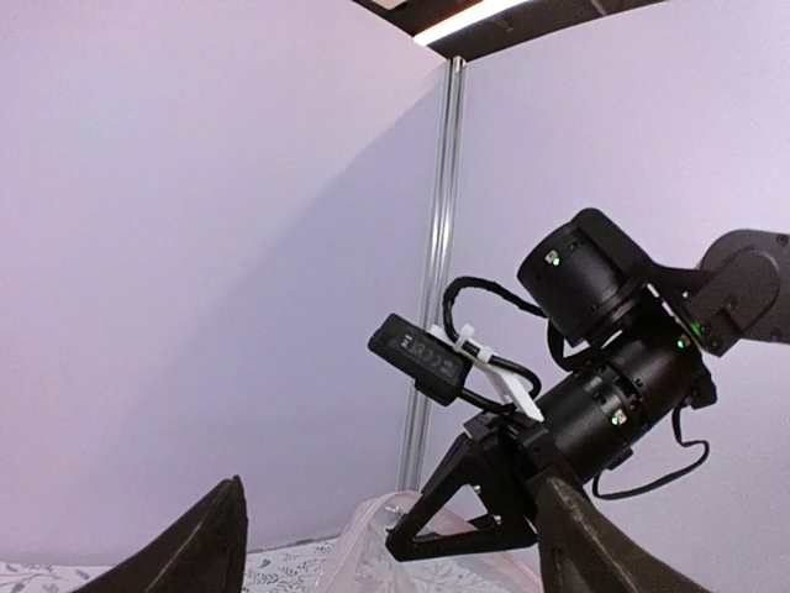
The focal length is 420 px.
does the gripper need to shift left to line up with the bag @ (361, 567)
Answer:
yes
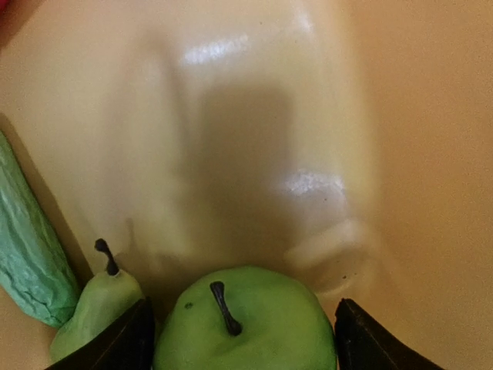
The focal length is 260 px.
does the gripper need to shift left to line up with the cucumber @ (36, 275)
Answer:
yes
